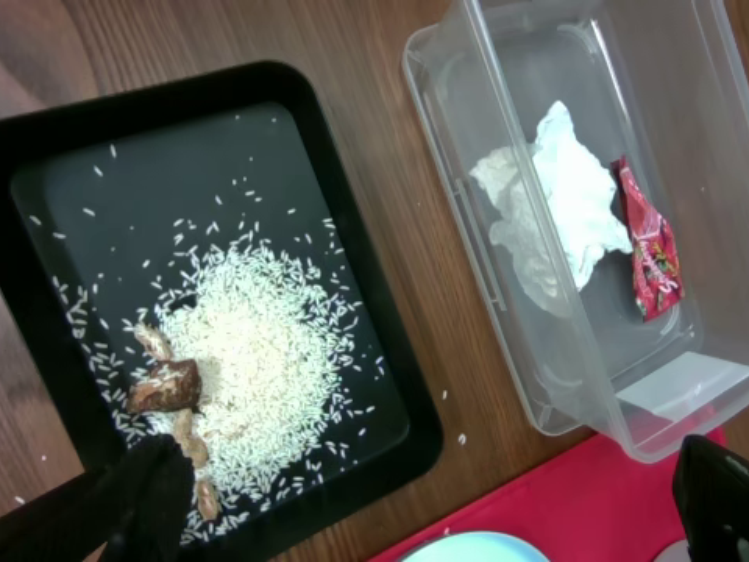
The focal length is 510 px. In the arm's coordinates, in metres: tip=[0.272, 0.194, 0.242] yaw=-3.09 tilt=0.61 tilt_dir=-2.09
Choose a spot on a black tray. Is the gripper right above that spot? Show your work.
Black tray: at (188, 130)
Where the gripper would land: (294, 348)
Gap right in the image ≈ -0.069 m
Gap up in the image ≈ 0.138 m
Image right, in the arm's axes = (cos(yaw), sin(yaw)) = (cos(-3.09), sin(-3.09)) = (-0.999, -0.052)
Image up, in the arm's axes = (-sin(yaw), cos(yaw)) = (0.052, -0.999)
Move = gap right · image right + gap up · image up = -0.069 · (-0.999, -0.052) + 0.138 · (0.052, -0.999) = (0.076, -0.134) m
New position = tip + move = (0.272, 0.194) + (0.076, -0.134) = (0.348, 0.060) m
Distance to move = √(0.076² + (-0.134)²) = 0.154 m
Lined up (within 0.02 m)? 0.154 ≥ 0.02, so no
